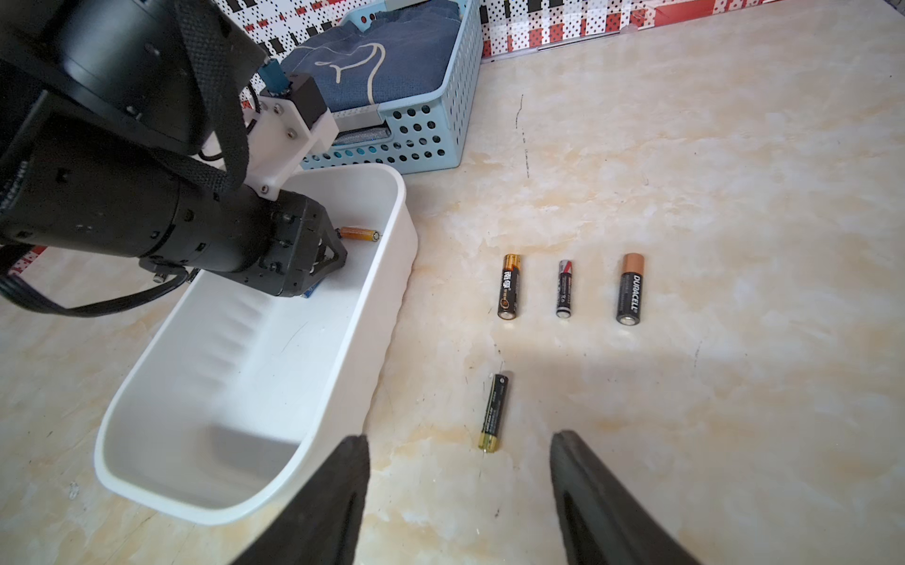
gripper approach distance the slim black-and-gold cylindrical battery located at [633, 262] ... 14.9 centimeters
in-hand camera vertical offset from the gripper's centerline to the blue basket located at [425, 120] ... 7.8 centimeters up
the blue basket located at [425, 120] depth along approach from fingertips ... 27.7 centimeters
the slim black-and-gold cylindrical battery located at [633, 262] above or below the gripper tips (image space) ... above
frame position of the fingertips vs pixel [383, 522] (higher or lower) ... higher
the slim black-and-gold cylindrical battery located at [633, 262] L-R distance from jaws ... 12.7 centimeters right
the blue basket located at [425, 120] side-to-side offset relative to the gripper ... 3.2 centimeters left
